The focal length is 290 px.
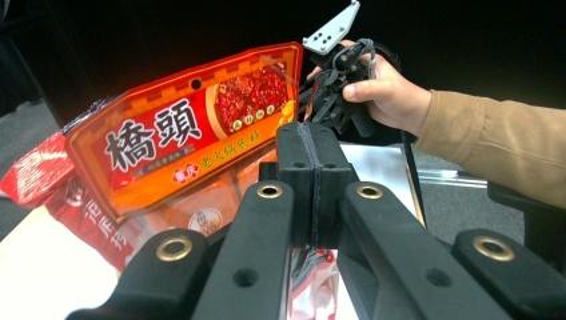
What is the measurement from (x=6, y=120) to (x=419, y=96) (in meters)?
2.579

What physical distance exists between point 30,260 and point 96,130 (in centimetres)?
32.2

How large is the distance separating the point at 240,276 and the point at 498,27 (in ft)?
3.214

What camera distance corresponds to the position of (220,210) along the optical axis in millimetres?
261

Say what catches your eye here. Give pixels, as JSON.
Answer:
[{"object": "pouch", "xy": [314, 266]}]

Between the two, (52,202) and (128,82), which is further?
(128,82)

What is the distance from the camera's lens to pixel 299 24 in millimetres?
881

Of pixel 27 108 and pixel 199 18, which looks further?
pixel 27 108

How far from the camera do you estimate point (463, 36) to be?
31.35 inches

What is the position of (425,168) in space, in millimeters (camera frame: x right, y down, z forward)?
(719, 43, 1460)

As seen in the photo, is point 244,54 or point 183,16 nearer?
point 244,54

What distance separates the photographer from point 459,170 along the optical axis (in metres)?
1.441

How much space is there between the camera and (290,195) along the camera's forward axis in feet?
0.256

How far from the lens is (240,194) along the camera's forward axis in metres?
0.269

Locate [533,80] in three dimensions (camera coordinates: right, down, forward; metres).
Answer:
(0.688, -0.219, 0.789)

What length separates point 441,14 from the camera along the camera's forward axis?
30.88 inches

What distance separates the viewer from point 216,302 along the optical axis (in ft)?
0.150

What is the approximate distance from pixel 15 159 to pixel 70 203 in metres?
1.916
